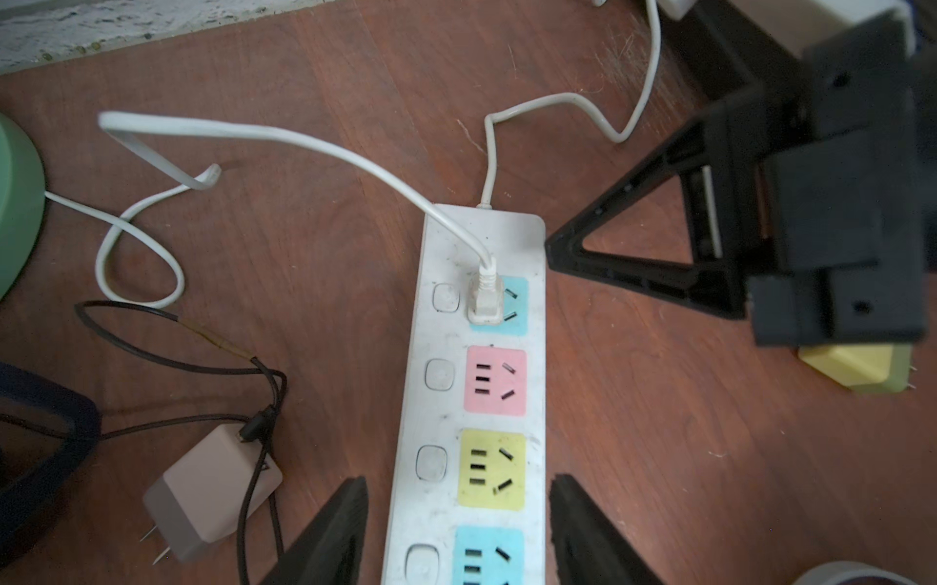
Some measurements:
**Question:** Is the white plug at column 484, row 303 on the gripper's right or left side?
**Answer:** Right

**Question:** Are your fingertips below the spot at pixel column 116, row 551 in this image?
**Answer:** No

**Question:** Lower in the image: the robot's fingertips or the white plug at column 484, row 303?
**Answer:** The robot's fingertips

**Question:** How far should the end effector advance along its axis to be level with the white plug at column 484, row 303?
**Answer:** 9 centimetres

